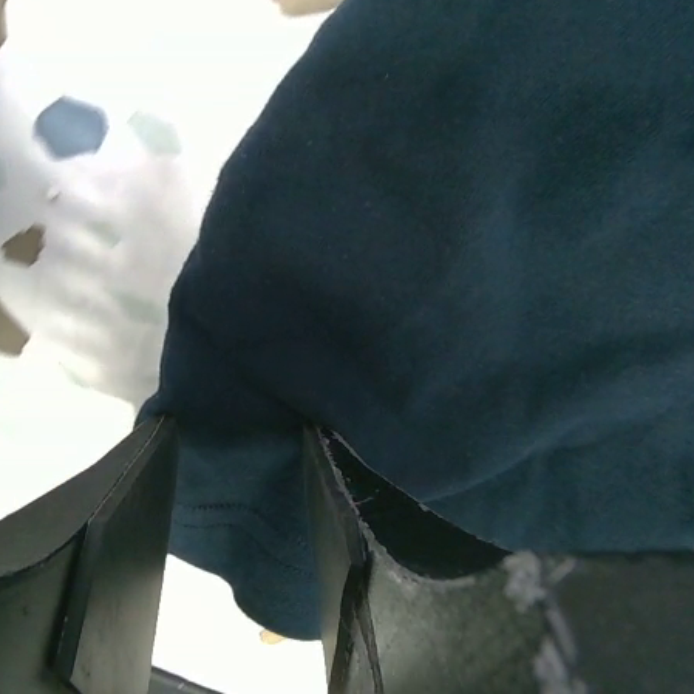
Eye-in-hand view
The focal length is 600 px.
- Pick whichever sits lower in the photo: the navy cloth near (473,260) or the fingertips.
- The fingertips
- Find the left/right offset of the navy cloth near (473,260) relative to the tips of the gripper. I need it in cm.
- Right by 5 cm
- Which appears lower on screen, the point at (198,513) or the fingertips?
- The point at (198,513)
